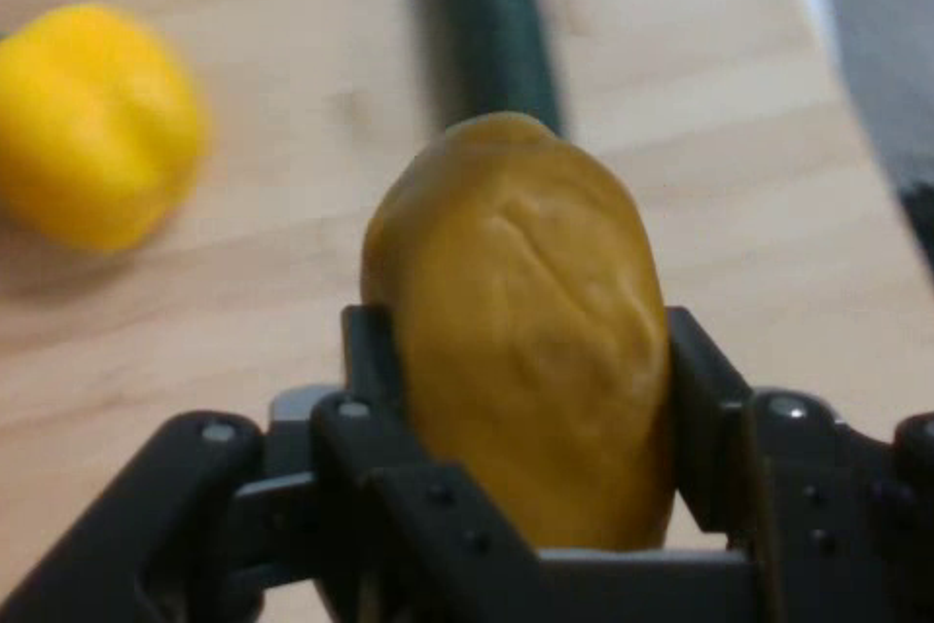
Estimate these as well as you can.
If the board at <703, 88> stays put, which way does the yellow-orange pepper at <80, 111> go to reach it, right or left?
right
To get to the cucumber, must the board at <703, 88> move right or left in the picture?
left
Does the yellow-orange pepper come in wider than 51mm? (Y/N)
Y
